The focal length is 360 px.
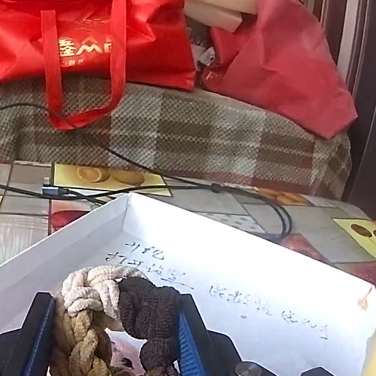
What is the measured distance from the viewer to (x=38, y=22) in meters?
0.489

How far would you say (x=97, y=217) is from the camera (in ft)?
0.900

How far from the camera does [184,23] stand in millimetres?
610

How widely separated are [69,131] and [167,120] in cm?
16.9

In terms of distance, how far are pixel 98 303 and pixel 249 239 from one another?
0.211 metres

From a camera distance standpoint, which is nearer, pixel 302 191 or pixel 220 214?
pixel 220 214

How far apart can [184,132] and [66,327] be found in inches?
21.49

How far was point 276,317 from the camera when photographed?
0.874 ft

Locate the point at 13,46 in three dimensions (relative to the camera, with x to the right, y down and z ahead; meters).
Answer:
(-0.257, -0.227, 0.472)

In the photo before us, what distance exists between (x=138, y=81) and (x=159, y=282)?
16.14 inches

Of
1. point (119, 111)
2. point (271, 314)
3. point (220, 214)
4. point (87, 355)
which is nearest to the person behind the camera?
point (87, 355)

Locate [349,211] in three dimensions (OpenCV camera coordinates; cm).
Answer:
(29.7, 3.5, 60.2)

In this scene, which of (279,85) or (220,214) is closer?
(220,214)

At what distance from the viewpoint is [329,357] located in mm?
235

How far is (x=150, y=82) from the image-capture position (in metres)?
0.595

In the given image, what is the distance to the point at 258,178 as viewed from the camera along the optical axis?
674 millimetres

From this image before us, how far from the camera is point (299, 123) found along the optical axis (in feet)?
2.148
